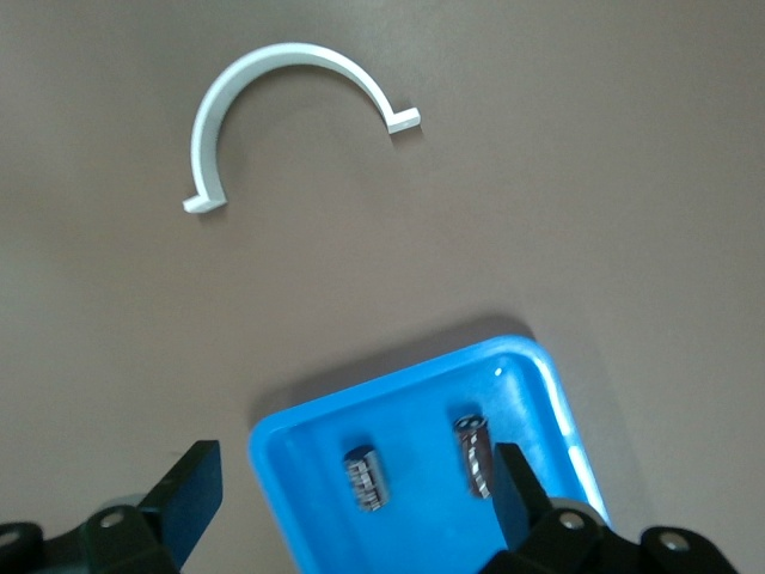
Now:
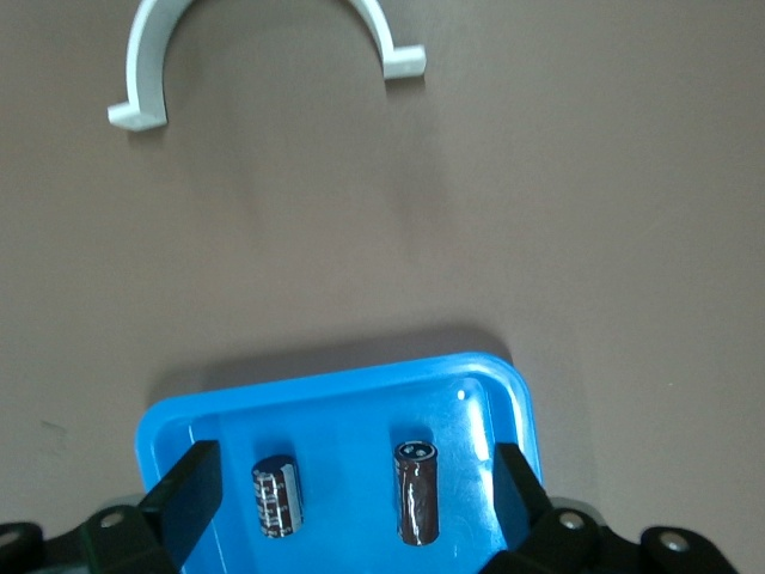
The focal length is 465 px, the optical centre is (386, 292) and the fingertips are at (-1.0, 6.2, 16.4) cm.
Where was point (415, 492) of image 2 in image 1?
[474, 456]
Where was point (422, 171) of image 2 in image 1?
[433, 200]
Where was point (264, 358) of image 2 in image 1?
[336, 370]
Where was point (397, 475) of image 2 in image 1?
[458, 445]
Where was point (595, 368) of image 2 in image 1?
[605, 331]
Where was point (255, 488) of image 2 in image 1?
[347, 475]
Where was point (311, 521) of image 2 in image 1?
[396, 494]
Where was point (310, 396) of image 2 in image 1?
[379, 393]
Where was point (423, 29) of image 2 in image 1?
[412, 89]
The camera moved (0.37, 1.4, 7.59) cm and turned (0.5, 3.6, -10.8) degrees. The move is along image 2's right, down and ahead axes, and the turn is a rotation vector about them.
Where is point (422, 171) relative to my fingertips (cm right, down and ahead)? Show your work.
Match in image 1: (433, 200)
Lens distortion: small
Without the rotation = (433, 200) rotated by (-0.5, -3.6, 10.8) degrees = (420, 212)
Parallax in y = 212 − 171 = 41 px
Pixels from centre = 212 − 292 = -80 px
Depth = (focal length × move down − pixels from centre × move ahead) ÷ parallax = (465 × 1.4 − (-80) × 7.59) ÷ 41 = (651 − (-607.2)) ÷ 41 = 1258.2 ÷ 41 = 30.7 cm
Right of the camera = (x − centre x) × depth ÷ focal length = (422 − 386) × 30.7 ÷ 465 = 2.4 cm
Down from the camera = (y − centre y) × depth ÷ focal length = (171 − 292) × 30.7 ÷ 465 = -8.0 cm
From the fingertips = (right, down, depth) − fingertips = (2.4, -8.0, 30.7) − (-1.0, 6.2, 16.4) = (3.4, -14.2, 14.3) cm
Between the fingers? no
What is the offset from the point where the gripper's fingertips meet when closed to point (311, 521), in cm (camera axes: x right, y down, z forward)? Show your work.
Match in image 1: (396, 494)
Lens distortion: small
Without the rotation = (396, 494) rotated by (-0.5, -3.6, 10.8) degrees = (328, 495)
Parallax in y = 495 − 521 = -26 px
Pixels from centre = 495 − 292 = 203 px
Depth = (focal length × move down − pixels from centre × move ahead) ÷ parallax = (465 × 1.4 − 203 × 7.59) ÷ (-26) = (651 − 1540.77) ÷ (-26) = -889.77 ÷ (-26) = 34.2 cm
Right of the camera ≈ -5.6 cm
Down from the camera ≈ 17.1 cm
From the fingertips = (right, down, depth) − fingertips = (-5.6, 17.1, 34.2) − (-1.0, 6.2, 16.4) = (-4.6, 10.9, 17.8) cm
Between the fingers? no
